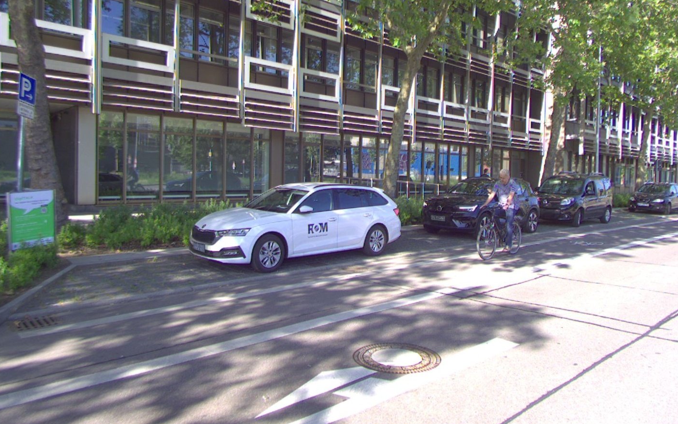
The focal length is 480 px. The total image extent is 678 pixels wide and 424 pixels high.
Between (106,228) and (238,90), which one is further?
(238,90)

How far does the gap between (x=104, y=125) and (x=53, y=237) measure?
7611 millimetres

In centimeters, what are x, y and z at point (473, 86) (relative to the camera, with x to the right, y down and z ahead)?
(842, -754, 2970)

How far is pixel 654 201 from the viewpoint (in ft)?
78.6

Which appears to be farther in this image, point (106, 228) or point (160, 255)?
point (106, 228)

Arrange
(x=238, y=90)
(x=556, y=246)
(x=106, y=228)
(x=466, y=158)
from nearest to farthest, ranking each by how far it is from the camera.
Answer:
1. (x=106, y=228)
2. (x=556, y=246)
3. (x=238, y=90)
4. (x=466, y=158)

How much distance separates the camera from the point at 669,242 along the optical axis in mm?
12183

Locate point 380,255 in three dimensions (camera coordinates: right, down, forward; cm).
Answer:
(85, 86, 1004)

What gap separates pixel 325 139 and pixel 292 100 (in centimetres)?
566

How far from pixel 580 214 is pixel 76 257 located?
1513 cm

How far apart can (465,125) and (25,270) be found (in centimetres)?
2410

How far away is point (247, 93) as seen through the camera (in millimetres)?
17351

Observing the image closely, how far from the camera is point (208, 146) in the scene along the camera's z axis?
26.3m

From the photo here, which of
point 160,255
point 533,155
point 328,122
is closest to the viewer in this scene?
point 160,255

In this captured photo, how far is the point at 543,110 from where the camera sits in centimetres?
3379

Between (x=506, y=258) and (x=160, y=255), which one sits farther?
(x=506, y=258)

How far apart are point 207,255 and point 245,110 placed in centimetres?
1147

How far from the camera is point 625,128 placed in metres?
37.2

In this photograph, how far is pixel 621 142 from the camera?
3734cm

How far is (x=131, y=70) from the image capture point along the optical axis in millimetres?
15439

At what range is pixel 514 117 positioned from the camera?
1296 inches

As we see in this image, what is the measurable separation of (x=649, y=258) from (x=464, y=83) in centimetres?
2080

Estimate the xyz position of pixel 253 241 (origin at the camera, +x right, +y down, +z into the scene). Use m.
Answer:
(-1.43, 0.47, 7.98)
